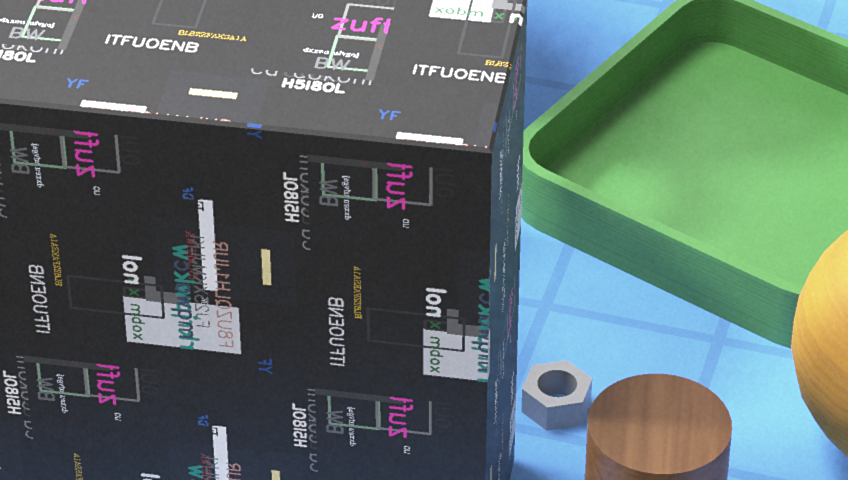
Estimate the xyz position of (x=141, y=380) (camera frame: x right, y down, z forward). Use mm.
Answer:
(-64, 32, 673)

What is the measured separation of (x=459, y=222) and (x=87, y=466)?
0.123 metres

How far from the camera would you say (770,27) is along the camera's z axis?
2.826ft

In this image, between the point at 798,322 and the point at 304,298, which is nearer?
the point at 304,298

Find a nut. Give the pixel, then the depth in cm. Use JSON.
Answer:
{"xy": [556, 383], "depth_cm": 76.3}

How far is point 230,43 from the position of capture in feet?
2.103

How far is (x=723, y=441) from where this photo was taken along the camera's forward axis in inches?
25.78

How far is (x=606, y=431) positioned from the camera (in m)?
0.657

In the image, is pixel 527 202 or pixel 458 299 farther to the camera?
pixel 527 202

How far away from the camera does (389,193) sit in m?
0.625

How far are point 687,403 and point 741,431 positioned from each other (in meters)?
0.095

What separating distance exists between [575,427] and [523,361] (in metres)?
0.028

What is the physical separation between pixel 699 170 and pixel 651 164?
1.4 centimetres

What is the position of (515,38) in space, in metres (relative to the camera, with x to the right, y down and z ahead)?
(0.020, -0.044, 0.643)

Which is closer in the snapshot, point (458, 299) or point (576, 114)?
point (458, 299)

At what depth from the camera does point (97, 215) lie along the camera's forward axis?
0.642m

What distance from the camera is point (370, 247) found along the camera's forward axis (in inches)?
25.03

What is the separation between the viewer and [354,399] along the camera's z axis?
66.6cm
